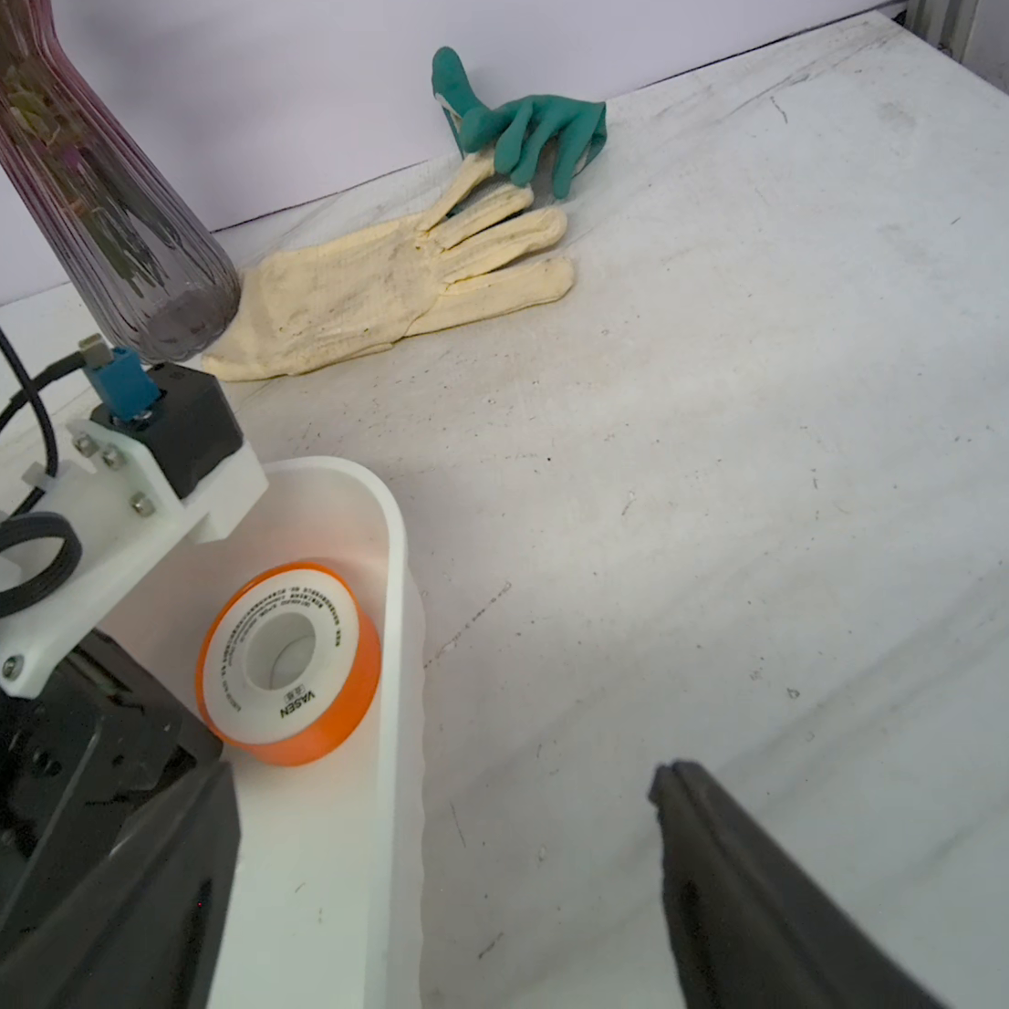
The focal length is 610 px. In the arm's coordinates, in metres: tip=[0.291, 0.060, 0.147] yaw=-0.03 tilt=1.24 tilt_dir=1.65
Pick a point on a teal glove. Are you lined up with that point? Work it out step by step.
Teal glove: at (528, 121)
Going straight down, the gripper lands at: (567, 936)
Error right in the picture ≈ 0.037 m, after correcting for the viewing angle (in raw pixels, the point is left of the landing spot)
Error up in the picture ≈ 0.390 m
Picture right, in the arm's axes = (cos(yaw), sin(yaw)) = (cos(-0.03), sin(-0.03)) = (1.000, -0.030)
Picture up, in the arm's axes = (-sin(yaw), cos(yaw)) = (0.030, 1.000)
Move = error right × picture right + error up × picture up = 0.037 × (1.000, -0.030) + 0.390 × (0.030, 1.000) = (0.049, 0.389) m
New position = tip + move = (0.291, 0.060) + (0.049, 0.389) = (0.340, 0.449) m
Distance to move = √(0.049² + 0.389²) = 0.392 m
Lined up (within 0.02 m)? 0.392 ≥ 0.02, so no
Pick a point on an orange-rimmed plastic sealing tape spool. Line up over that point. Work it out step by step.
Orange-rimmed plastic sealing tape spool: at (291, 646)
Going straight down, the gripper lands at: (567, 936)
Error right in the picture ≈ -0.098 m
Error up in the picture ≈ 0.090 m
Picture right, in the arm's axes = (cos(yaw), sin(yaw)) = (cos(-0.03), sin(-0.03)) = (1.000, -0.030)
Picture up, in the arm's axes = (-sin(yaw), cos(yaw)) = (0.030, 1.000)
Move = error right × picture right + error up × picture up = -0.098 × (1.000, -0.030) + 0.090 × (0.030, 1.000) = (-0.095, 0.093) m
New position = tip + move = (0.291, 0.060) + (-0.095, 0.093) = (0.196, 0.153) m
Distance to move = √((-0.095)² + 0.093²) = 0.133 m
Lined up already (within 0.02 m)? 0.133 ≥ 0.02, so no
